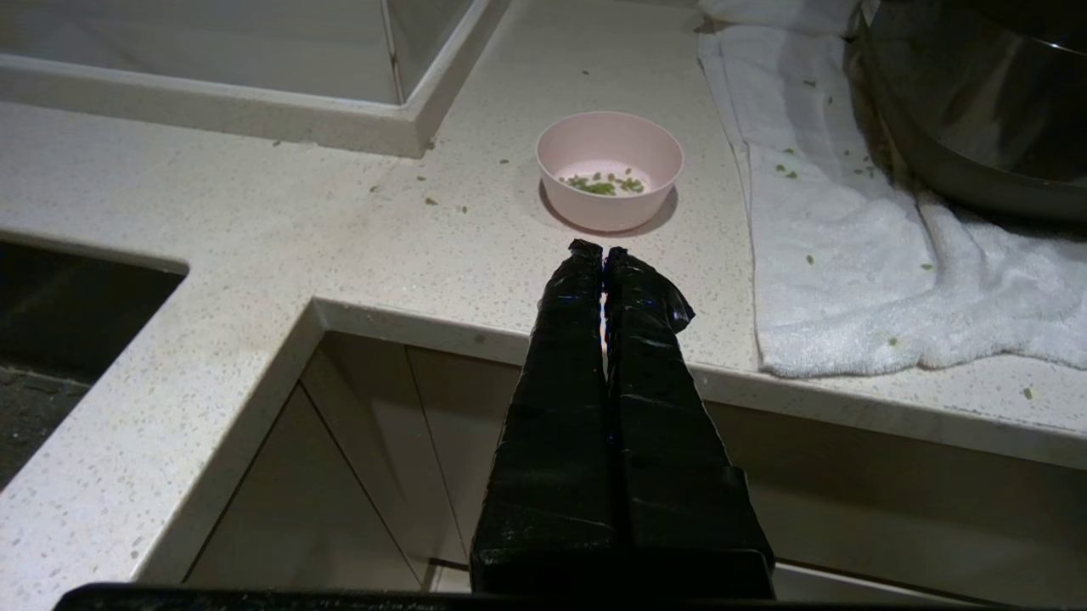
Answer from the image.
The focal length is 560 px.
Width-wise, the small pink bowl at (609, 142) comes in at 11.5 cm.
